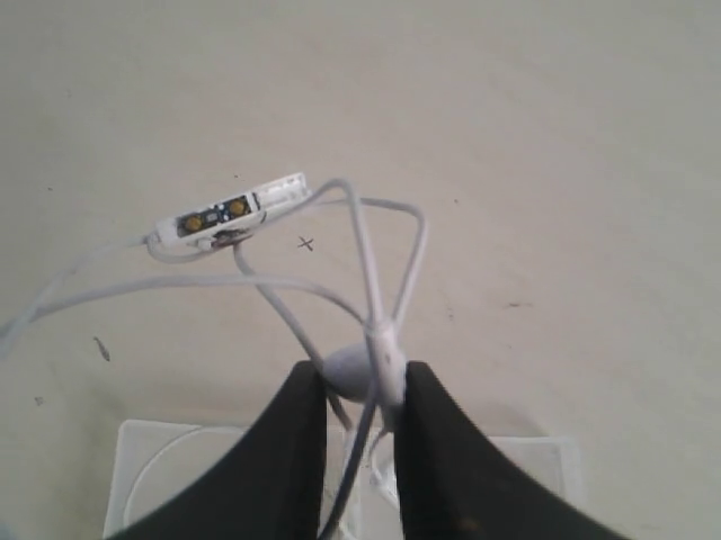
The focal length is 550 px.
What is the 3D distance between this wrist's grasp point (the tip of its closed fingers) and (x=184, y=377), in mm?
154

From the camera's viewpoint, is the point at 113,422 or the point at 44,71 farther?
the point at 44,71

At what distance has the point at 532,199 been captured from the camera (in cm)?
30.0

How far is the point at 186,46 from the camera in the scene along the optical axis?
33.4 cm

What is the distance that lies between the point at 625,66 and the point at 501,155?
108 mm

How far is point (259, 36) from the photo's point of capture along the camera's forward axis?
34.1 cm

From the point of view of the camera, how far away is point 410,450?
0.269 feet

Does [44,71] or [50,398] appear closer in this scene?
[50,398]

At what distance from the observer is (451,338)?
264 mm

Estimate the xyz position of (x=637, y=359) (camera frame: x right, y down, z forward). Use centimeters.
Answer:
(13.1, 5.2, 26.4)

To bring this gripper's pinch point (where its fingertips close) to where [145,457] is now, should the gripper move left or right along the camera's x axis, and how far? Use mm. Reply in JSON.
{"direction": "left", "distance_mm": 88}

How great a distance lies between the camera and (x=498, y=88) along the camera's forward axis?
33.2cm

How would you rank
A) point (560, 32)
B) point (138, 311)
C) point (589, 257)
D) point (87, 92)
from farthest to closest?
point (560, 32) → point (87, 92) → point (589, 257) → point (138, 311)

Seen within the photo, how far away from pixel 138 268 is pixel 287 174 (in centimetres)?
8.9

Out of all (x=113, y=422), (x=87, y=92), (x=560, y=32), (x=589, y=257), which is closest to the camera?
(x=113, y=422)

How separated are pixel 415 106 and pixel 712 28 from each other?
0.209 metres

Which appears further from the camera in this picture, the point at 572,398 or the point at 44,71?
the point at 44,71

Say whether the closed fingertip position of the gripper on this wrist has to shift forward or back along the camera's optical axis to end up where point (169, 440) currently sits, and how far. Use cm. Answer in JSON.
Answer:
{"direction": "forward", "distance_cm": 11.6}

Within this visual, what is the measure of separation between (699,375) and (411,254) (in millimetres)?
145

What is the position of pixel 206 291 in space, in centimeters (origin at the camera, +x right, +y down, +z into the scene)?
(-7.3, 2.1, 26.8)

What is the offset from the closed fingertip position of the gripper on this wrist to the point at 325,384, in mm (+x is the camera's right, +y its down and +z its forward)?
(-6, -6, -14)

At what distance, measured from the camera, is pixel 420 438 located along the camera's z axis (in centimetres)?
8.4

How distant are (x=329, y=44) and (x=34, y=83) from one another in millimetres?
170

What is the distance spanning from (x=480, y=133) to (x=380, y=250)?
0.313ft

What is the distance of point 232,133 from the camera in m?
0.309

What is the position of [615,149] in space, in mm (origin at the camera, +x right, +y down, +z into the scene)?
(145, -56, 317)

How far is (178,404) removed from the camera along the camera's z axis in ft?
0.803
